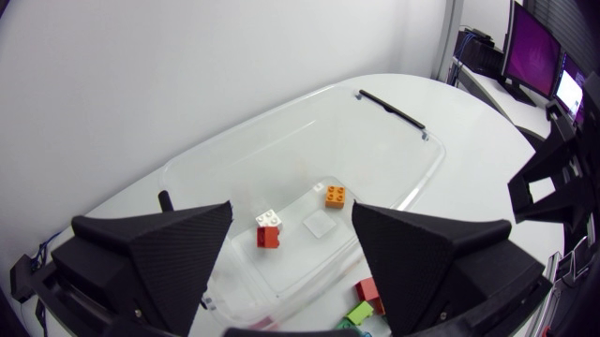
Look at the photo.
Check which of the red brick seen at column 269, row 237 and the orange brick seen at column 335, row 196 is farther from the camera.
the orange brick
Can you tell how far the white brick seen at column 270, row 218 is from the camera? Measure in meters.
0.324m
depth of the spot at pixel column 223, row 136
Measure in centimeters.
22.9cm
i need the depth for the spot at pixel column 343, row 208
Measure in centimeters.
35.0cm
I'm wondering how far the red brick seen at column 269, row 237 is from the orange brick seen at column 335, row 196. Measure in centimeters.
12.8cm
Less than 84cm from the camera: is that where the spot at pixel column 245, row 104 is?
yes
